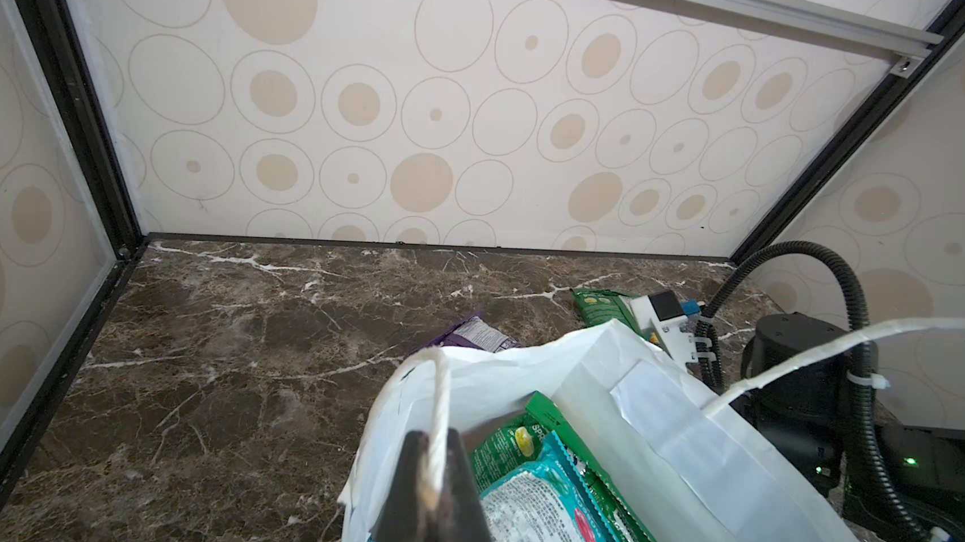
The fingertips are thirty-two centimetres off the table.
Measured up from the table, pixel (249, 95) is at twenty centimetres.
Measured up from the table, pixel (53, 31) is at twenty-five centimetres.
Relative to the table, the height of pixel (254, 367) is zero centimetres.
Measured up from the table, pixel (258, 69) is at twenty-three centimetres.
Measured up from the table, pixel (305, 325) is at zero centimetres.
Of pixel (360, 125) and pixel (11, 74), pixel (11, 74) is higher.
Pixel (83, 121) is sixteen centimetres above the table.
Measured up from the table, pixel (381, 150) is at fourteen centimetres.
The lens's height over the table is forty-two centimetres.
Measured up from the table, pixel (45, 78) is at twenty-one centimetres.
